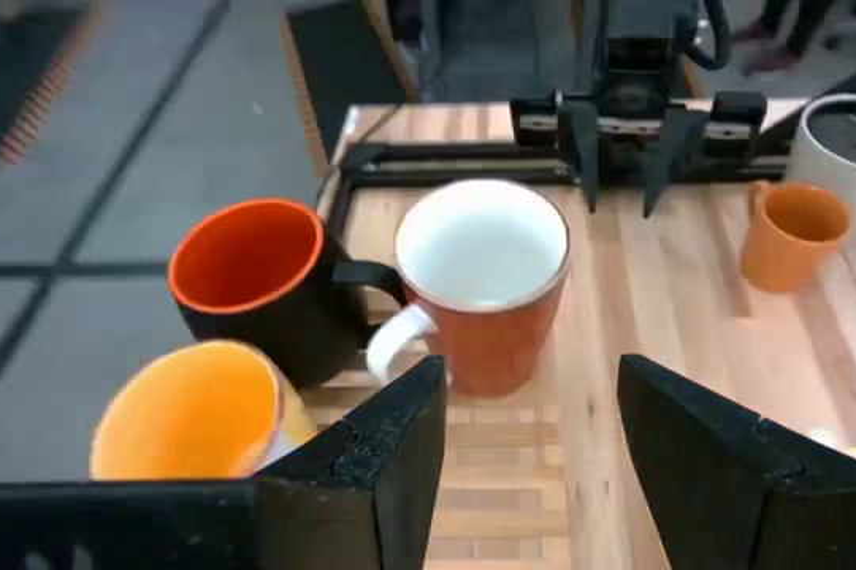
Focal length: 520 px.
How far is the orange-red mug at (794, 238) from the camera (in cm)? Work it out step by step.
Real size ≈ 12.3 cm
Endpoints: (787, 291), (803, 184)
Size in the image = √((803 − 787)² + (291 − 184)²) = 108 px
Distance from the camera = focal length × real size / size in the image = 520 × 12.3 / 108 = 59.2 cm
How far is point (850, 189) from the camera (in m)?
0.563
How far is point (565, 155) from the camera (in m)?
0.431
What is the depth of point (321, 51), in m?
1.172
